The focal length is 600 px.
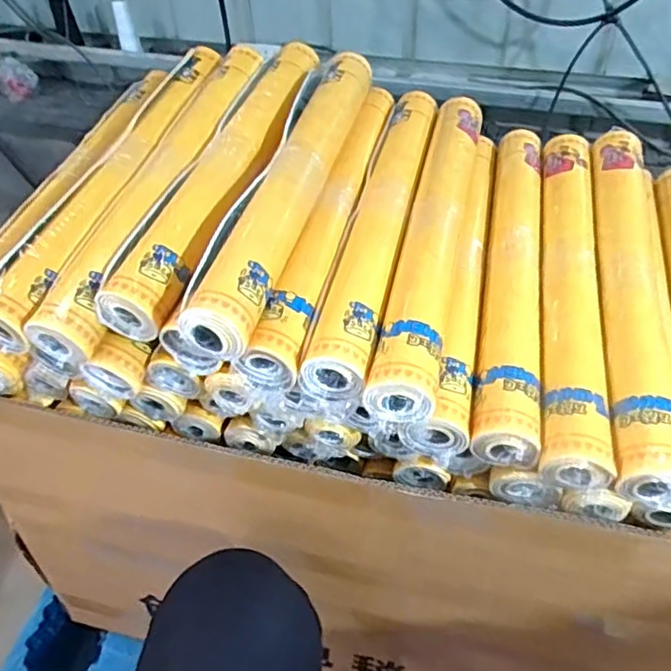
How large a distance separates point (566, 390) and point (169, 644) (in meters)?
0.421

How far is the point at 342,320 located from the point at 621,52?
123.8 centimetres

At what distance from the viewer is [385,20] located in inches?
58.63

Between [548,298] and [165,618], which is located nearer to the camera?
[165,618]

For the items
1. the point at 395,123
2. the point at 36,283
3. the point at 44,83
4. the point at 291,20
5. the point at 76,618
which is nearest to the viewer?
the point at 36,283

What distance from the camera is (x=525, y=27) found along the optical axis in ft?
4.565

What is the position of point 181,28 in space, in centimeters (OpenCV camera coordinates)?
(-43.3, -85.9, 168.4)

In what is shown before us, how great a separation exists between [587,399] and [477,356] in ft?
0.362

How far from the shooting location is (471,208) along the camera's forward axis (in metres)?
0.735

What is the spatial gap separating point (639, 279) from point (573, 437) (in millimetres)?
214

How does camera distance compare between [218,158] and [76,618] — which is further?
[76,618]

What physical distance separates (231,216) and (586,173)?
465 millimetres

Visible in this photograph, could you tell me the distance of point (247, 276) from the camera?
532mm

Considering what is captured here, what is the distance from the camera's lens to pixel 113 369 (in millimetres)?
596

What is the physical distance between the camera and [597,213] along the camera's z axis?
0.720 m

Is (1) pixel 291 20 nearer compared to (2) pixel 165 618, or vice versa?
(2) pixel 165 618

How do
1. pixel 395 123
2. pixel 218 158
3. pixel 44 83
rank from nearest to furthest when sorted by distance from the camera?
pixel 218 158 < pixel 395 123 < pixel 44 83

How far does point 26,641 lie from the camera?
1.028 meters

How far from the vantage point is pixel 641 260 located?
0.638 meters

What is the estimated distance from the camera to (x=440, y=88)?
146.1 cm

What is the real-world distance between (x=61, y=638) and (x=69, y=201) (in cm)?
80.0

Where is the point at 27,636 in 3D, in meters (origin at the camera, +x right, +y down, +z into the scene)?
(-0.532, 0.518, 1.035)

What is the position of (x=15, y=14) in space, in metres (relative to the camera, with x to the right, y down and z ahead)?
(-0.958, -0.960, 1.797)
